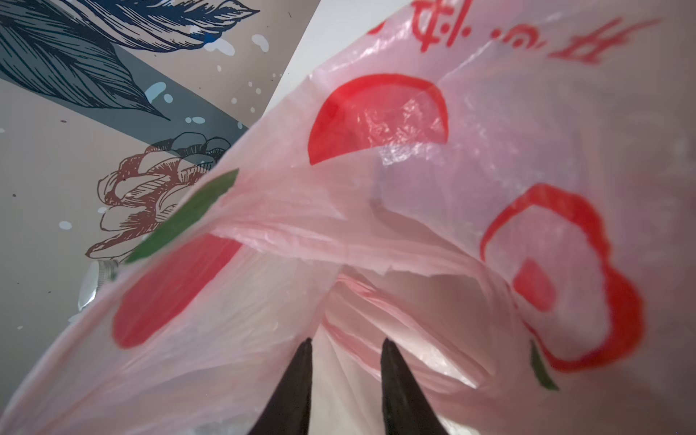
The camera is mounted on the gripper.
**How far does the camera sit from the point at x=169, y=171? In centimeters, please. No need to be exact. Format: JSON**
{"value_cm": 36}

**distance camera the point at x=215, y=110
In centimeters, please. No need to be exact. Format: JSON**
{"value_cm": 37}

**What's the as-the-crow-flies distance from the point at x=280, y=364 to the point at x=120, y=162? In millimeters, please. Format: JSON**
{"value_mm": 359}

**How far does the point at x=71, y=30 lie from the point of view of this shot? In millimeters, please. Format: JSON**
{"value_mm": 248}

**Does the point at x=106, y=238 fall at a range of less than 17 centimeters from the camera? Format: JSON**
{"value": false}

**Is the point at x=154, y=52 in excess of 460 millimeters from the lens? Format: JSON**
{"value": false}

